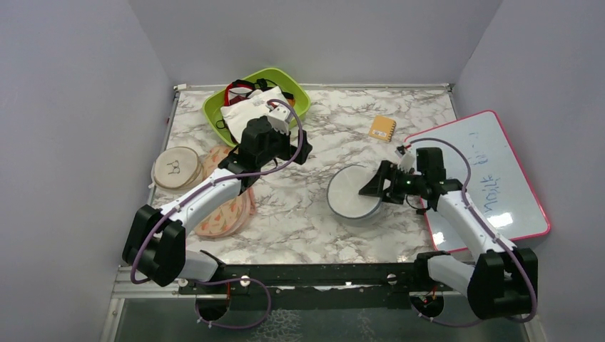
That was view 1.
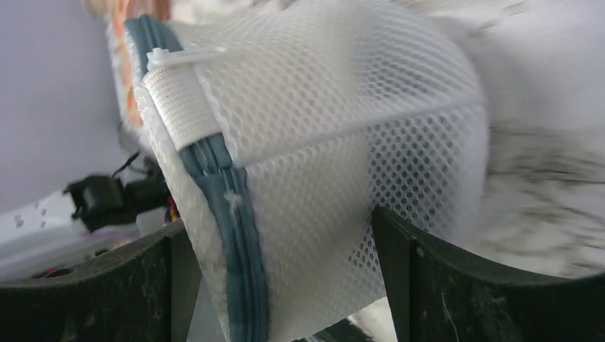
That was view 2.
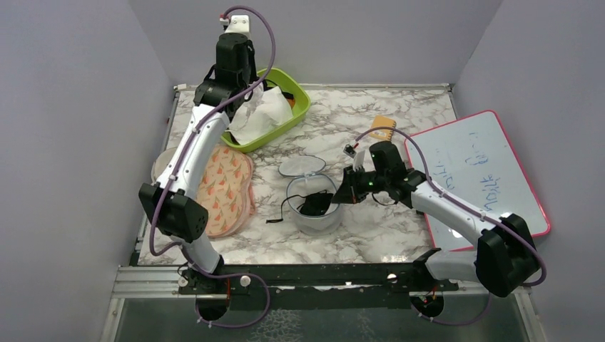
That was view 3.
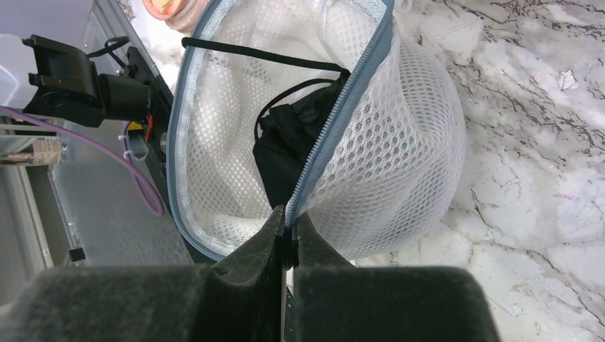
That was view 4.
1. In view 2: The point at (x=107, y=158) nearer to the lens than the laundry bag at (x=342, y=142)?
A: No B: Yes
A
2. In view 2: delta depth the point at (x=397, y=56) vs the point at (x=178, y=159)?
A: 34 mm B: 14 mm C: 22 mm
A
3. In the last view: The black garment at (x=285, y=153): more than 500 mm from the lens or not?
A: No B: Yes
A
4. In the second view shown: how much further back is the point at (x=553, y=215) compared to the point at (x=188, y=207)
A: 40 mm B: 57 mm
B
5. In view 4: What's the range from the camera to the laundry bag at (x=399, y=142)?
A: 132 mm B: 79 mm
A
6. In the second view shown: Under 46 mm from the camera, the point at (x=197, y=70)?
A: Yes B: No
B
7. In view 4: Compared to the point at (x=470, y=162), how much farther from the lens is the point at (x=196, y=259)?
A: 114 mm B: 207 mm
B
